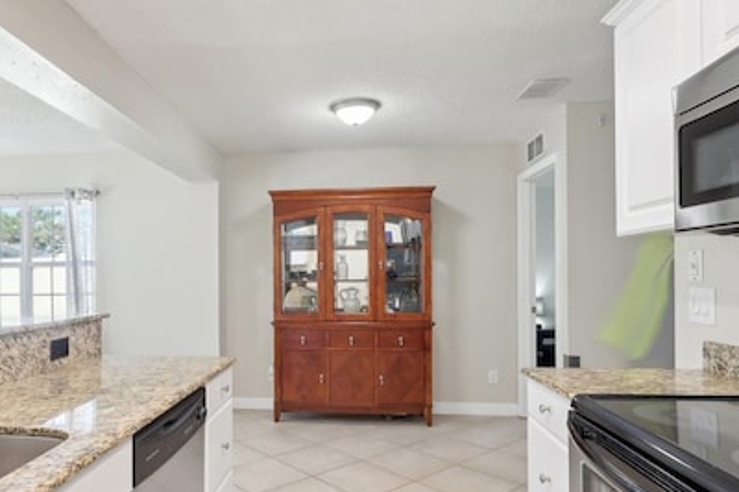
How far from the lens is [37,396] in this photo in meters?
1.47

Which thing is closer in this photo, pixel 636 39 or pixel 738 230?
pixel 738 230

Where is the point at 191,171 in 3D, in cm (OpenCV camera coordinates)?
(-139, -58, 400)

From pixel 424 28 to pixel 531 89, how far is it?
1.13 metres

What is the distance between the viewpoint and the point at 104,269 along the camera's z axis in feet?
15.2

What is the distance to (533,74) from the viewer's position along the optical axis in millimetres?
3185

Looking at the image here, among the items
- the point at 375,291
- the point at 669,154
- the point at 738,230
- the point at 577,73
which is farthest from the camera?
the point at 375,291

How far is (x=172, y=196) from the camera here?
4.66m

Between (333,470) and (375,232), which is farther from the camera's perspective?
(375,232)

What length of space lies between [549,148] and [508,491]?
2.27 metres

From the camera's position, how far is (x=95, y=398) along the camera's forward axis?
1.46 m

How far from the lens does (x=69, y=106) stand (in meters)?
2.38

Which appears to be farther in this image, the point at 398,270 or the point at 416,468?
the point at 398,270

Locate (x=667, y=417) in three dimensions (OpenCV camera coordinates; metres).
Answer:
(0.73, 0.43, 1.46)

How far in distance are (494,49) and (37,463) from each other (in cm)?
264

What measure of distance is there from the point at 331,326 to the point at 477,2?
2677 mm

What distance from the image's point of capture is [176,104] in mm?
3333

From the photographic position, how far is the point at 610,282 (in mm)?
3609

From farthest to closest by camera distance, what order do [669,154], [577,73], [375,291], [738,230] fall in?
[375,291] > [577,73] > [669,154] > [738,230]

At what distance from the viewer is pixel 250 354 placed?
4.69m

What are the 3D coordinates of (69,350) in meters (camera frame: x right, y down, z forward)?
(-1.27, 0.44, 2.07)

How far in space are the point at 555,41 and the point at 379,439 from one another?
276 centimetres

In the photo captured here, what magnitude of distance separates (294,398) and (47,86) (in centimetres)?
298
